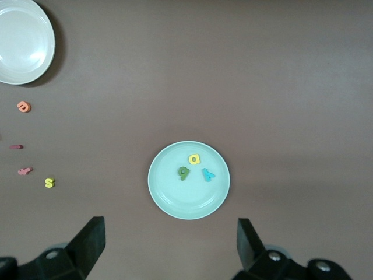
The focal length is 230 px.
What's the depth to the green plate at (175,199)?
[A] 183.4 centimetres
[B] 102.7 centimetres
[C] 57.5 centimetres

C

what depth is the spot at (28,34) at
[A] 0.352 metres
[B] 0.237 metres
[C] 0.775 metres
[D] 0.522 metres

D

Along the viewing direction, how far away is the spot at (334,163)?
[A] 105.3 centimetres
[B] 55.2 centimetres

B

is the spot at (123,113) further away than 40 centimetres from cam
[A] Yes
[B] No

A

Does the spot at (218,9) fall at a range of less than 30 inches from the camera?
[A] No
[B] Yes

B

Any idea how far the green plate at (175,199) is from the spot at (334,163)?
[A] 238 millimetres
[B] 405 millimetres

B

